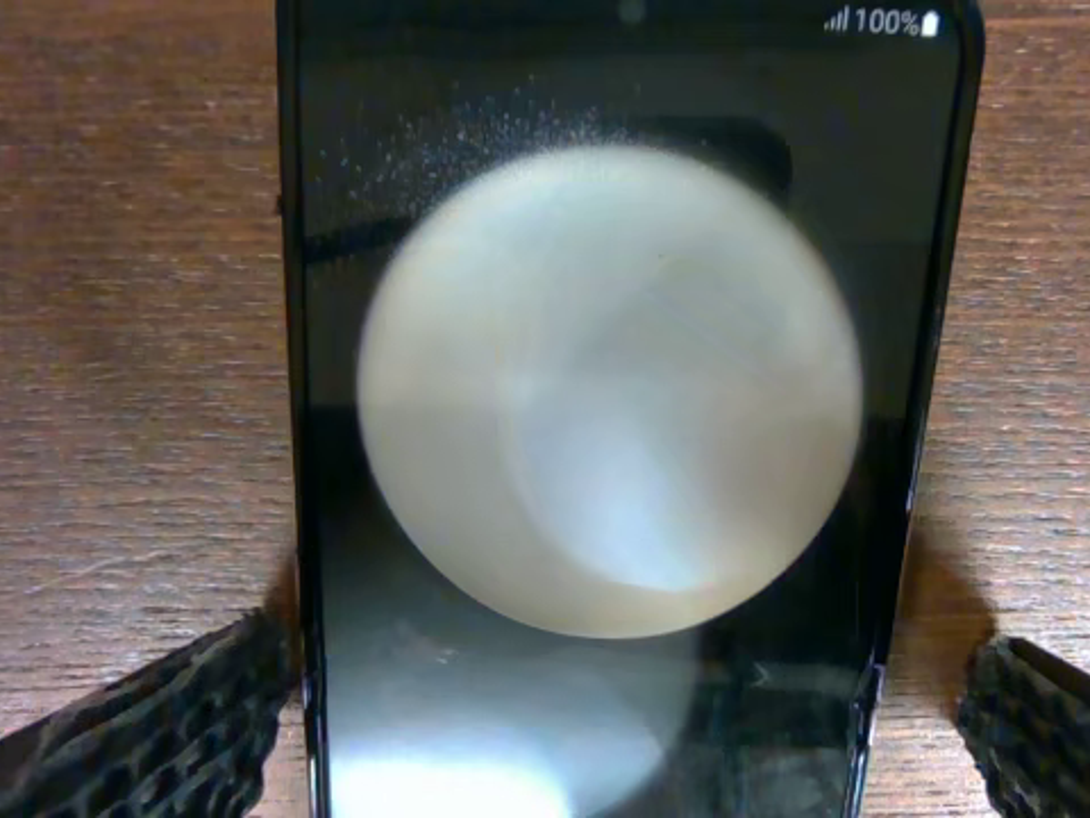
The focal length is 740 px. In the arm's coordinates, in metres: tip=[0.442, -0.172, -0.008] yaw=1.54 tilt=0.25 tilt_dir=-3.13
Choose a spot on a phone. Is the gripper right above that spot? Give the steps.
Phone: at (491, 712)
Where the gripper would land: (634, 670)
Gap right in the picture ≈ -0.019 m
Gap up in the picture ≈ -0.006 m
Picture right, in the arm's axes = (cos(yaw), sin(yaw)) = (cos(1.54), sin(1.54)) = (0.031, 1.000)
Picture up, in the arm's axes = (-sin(yaw), cos(yaw)) = (-1.000, 0.031)
Move = gap right × picture right + gap up × picture up = -0.019 × (0.031, 1.000) + (-0.006) × (-1.000, 0.031) = (0.005, -0.019) m
Target = tip + move = (0.442, -0.172) + (0.005, -0.019) = (0.447, -0.191) m
Distance to move = √(0.005² + (-0.019)²) = 0.01965 m
Lined up (within 0.02 m)? 0.01965 < 0.02, so yes
